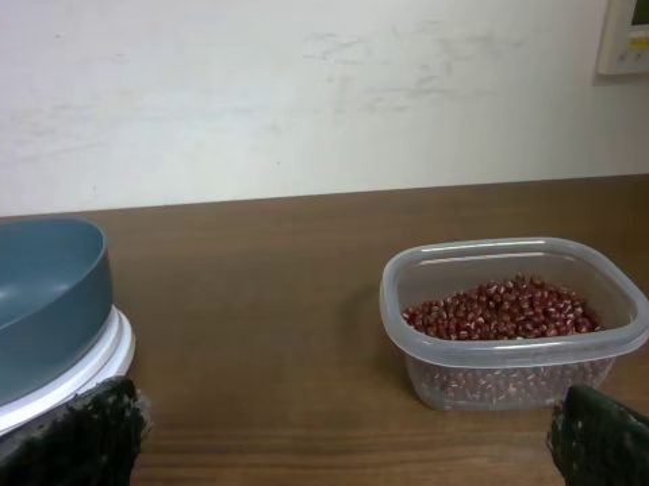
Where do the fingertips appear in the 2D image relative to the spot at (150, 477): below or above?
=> above
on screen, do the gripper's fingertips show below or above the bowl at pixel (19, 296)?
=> below
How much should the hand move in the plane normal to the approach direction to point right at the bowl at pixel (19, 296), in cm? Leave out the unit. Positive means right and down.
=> [-27.5, 11.7]
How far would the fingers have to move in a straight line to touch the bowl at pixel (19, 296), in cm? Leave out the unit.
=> 37.9
